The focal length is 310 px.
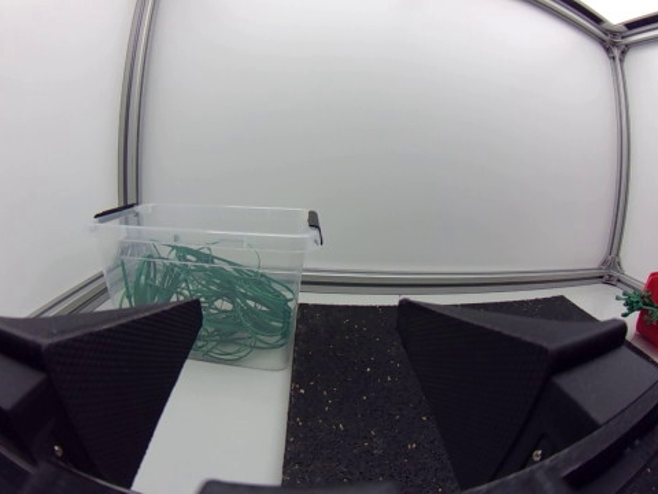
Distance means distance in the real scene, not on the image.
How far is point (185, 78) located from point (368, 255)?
542 mm

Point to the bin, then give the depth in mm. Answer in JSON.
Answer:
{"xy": [215, 280], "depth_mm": 312}

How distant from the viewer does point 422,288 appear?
24.94 inches

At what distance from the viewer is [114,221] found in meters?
0.354

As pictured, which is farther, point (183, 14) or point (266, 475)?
point (183, 14)

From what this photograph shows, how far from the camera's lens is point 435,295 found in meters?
0.622

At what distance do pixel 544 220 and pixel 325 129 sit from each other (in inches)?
23.60

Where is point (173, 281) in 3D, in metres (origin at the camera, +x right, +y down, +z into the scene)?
(-0.171, 0.041, 0.313)

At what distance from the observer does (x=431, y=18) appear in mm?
523

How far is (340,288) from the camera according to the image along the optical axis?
0.617 metres

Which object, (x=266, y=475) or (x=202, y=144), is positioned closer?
(x=266, y=475)

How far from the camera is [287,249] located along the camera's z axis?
0.975 feet

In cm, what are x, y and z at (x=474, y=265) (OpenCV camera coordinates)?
(34.6, 4.8, 67.9)

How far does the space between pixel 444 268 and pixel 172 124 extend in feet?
2.217

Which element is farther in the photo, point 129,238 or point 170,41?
point 170,41

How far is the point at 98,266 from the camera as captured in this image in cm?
47.9

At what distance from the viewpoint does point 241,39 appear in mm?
515

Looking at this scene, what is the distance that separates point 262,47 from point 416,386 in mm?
639
